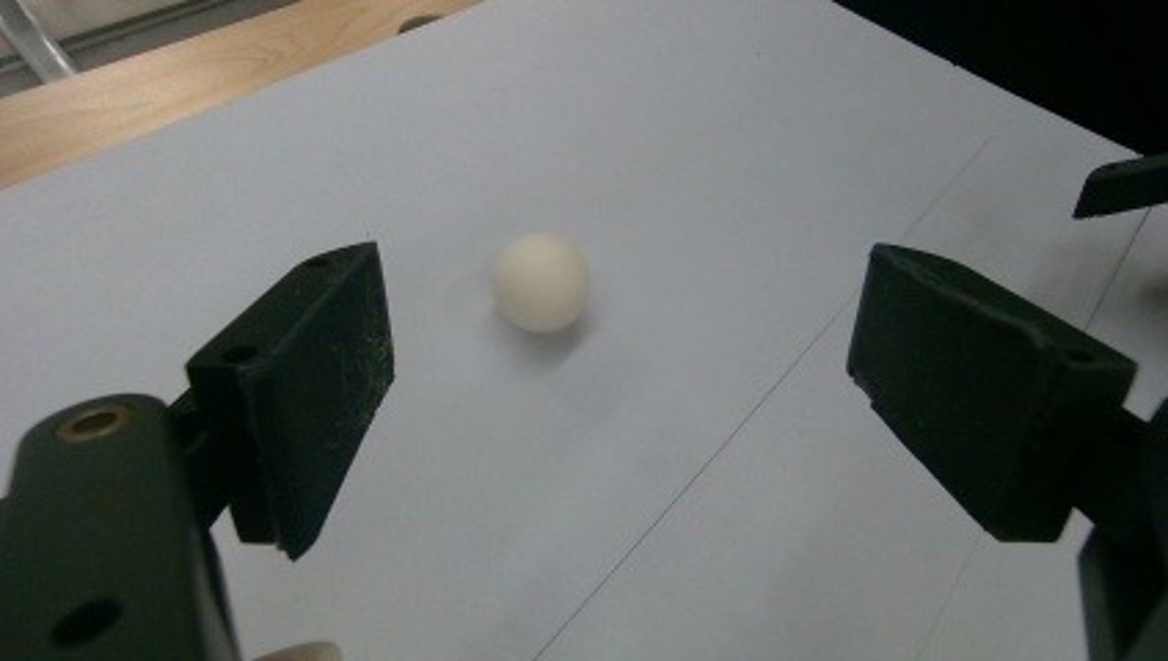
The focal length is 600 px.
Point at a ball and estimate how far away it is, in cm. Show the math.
Location: (541, 282)
Edges: (541, 232), (541, 334)
Size in the image = 334 - 232 = 102 px
Actual size ≈ 4.0 cm
Depth = focal length × actual size / size in the image = 600 × 4.0 / 102 = 23.5 cm
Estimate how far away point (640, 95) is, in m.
0.358
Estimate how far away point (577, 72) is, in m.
0.364
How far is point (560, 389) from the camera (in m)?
0.239
